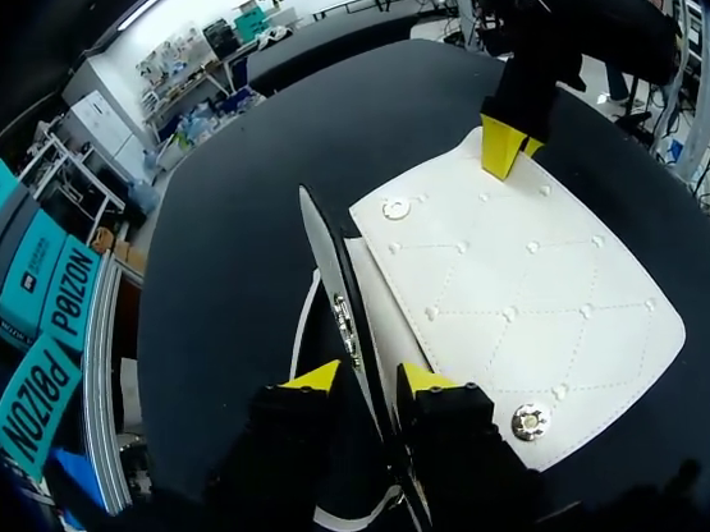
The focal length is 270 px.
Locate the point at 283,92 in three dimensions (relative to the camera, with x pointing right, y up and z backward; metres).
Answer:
(-0.168, 0.393, -0.510)

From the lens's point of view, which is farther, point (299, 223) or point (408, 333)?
point (299, 223)

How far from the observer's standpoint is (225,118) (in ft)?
10.157

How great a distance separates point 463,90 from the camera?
29.3cm

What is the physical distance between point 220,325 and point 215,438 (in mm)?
109

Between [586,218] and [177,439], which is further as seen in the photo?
[177,439]

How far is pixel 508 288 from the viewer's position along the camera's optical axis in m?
0.127

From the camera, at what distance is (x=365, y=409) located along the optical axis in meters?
0.158

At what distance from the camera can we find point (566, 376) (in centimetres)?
9.4

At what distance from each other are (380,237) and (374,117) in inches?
8.91

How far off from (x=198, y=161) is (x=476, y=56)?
1.937 ft

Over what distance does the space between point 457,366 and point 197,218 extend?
0.389 m

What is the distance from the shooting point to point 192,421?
7.66 inches

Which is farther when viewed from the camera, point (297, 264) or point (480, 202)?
point (297, 264)

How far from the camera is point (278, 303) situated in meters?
0.223

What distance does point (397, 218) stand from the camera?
17.5 centimetres

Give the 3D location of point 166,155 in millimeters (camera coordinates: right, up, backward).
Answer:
(-2648, 1537, -2880)

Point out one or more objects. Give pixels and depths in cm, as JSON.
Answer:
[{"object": "bag", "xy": [525, 297], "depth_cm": 12.0}]
